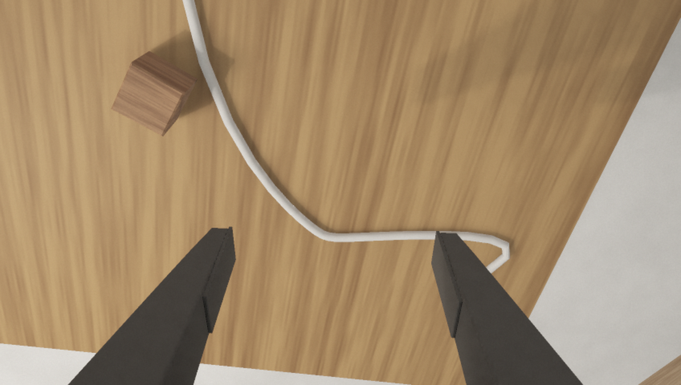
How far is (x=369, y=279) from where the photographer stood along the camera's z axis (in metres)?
0.25

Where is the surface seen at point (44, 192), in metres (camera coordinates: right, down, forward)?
(-0.140, 0.000, 0.217)

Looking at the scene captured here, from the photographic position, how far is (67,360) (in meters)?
0.27

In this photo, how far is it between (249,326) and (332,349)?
0.168 ft

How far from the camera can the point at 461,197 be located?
22.5 cm

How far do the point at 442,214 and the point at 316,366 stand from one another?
0.13m

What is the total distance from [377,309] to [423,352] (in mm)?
46

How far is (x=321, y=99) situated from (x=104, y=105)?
0.09 meters

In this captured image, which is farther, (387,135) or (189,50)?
(387,135)

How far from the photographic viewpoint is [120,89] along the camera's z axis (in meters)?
0.17

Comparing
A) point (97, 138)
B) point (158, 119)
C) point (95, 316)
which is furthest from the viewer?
point (95, 316)

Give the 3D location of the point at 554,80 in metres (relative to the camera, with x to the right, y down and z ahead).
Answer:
(0.093, -0.049, 0.199)

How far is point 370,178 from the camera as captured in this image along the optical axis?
0.22m

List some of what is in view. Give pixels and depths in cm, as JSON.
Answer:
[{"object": "cube", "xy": [153, 93], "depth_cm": 17.5}]

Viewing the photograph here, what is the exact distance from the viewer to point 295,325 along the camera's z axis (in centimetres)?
26.3

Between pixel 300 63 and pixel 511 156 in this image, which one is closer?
pixel 300 63

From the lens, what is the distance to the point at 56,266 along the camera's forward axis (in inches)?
9.37

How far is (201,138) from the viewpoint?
20.7cm
